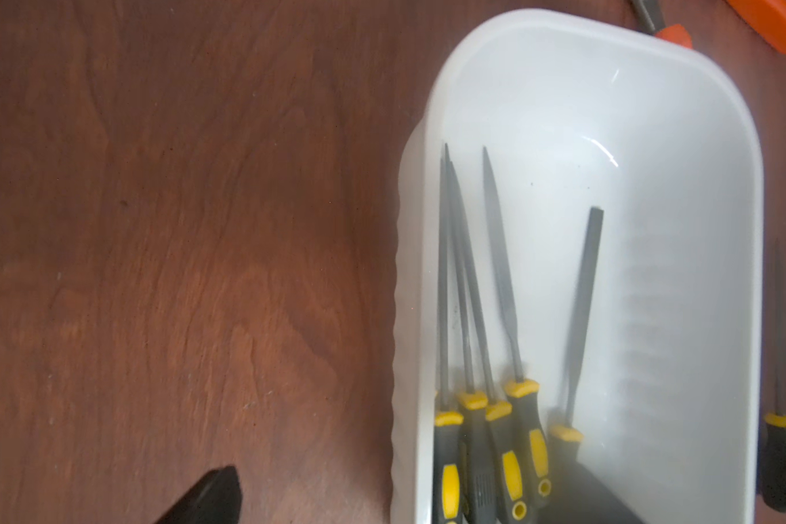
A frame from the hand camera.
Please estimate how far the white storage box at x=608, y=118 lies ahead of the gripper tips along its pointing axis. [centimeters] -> Roughly 16.5 centimeters ahead of the tips.
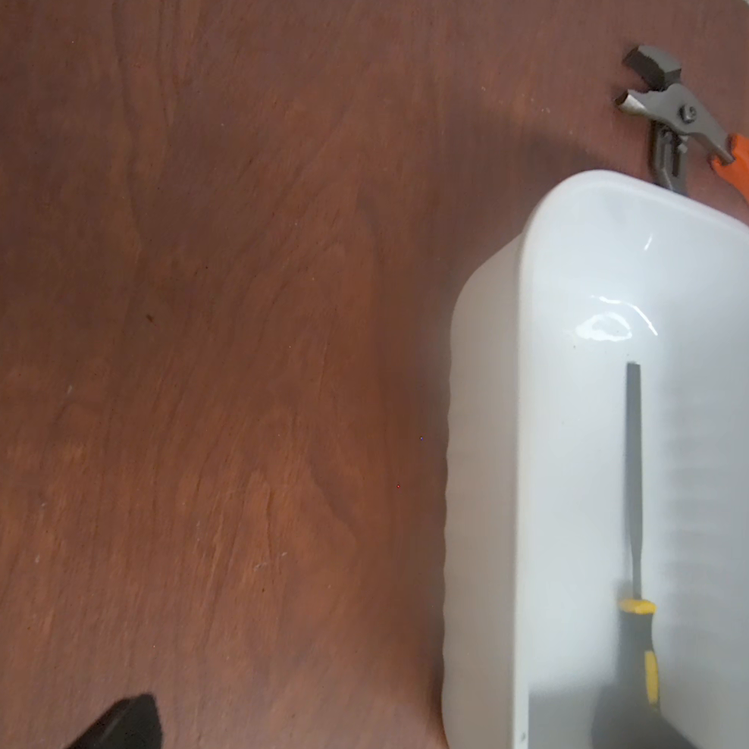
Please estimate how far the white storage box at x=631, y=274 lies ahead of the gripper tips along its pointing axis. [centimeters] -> Roughly 20.2 centimeters ahead of the tips.
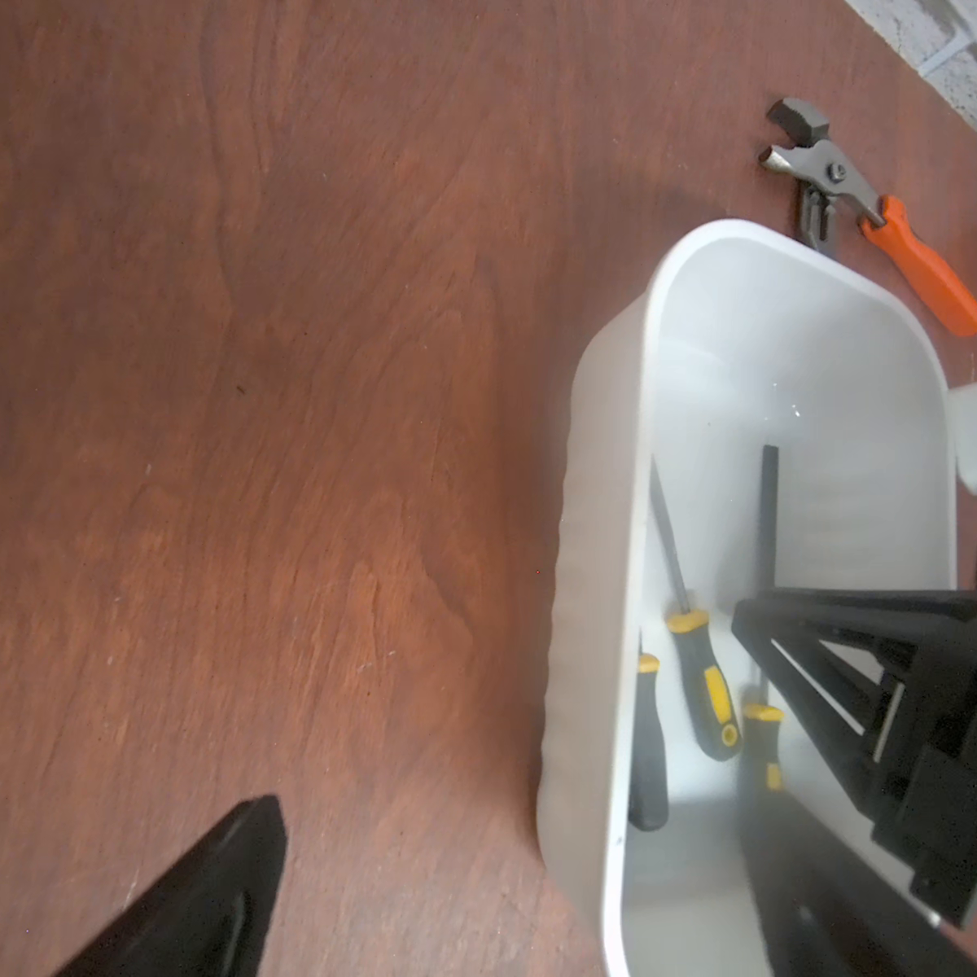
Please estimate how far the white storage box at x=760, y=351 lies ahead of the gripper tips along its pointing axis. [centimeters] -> Roughly 19.5 centimeters ahead of the tips.
